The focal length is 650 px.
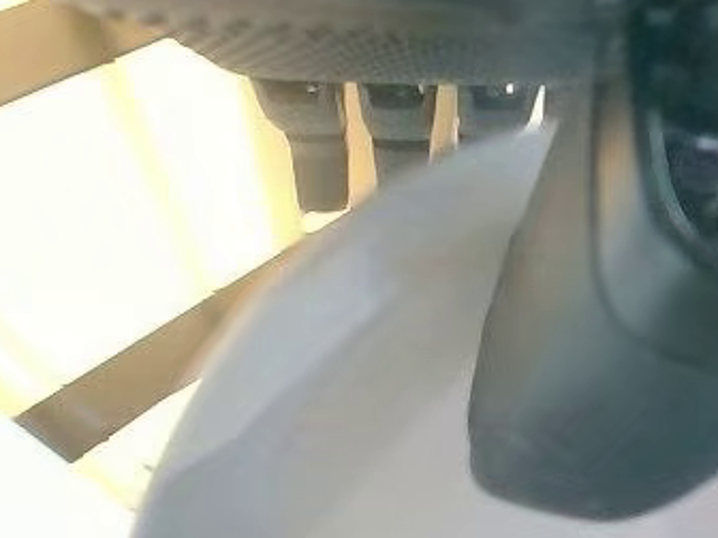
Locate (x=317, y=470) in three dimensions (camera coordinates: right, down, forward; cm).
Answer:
(-0.7, 3.9, 12.8)

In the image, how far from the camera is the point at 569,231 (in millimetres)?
60

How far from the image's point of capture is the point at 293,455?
122 mm

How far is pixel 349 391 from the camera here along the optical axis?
121 millimetres

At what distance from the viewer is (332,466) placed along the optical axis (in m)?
0.13

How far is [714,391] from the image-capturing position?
0.06 m

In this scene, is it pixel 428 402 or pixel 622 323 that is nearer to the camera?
pixel 622 323

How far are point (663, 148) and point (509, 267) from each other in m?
0.03

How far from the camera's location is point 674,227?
0.159 ft

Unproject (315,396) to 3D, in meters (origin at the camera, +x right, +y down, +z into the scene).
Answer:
(-0.007, 0.022, 0.118)

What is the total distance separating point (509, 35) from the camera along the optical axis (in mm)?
59

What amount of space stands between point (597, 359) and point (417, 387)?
0.222 feet

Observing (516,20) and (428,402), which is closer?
(516,20)

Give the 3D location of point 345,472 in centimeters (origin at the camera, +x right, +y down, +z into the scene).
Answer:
(-0.2, 4.1, 13.3)

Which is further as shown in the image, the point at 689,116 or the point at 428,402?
the point at 428,402

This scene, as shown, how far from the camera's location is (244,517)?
12.2 centimetres

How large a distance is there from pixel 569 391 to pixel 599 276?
0.053 ft

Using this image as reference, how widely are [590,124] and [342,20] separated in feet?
0.08

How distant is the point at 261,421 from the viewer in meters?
0.11
